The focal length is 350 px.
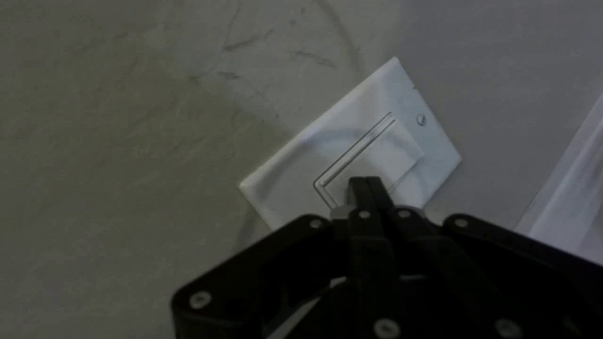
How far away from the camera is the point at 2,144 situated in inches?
5.10

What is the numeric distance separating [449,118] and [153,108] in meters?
0.176

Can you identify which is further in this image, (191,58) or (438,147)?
(438,147)

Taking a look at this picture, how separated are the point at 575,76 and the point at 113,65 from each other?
0.334 meters

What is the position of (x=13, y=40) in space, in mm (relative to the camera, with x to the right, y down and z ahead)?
(-110, -50, 132)

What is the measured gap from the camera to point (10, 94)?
0.131 meters

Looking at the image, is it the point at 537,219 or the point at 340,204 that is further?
the point at 537,219

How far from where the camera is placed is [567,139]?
0.898 feet

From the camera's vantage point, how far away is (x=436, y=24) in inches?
8.80

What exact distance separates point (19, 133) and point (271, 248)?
0.108 metres

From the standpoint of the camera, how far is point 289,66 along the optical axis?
0.589 feet

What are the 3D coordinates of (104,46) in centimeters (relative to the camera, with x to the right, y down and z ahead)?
(-8.3, -5.2, 14.4)

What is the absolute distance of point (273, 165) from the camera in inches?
6.76

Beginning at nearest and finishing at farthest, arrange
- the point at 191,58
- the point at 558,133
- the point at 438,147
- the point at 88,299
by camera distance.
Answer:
the point at 88,299 → the point at 191,58 → the point at 438,147 → the point at 558,133

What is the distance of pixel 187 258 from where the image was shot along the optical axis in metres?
0.154

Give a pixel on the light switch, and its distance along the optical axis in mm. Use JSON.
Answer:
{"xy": [371, 153], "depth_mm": 193}

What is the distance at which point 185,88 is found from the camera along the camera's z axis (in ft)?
0.516

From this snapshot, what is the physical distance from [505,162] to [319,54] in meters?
0.156
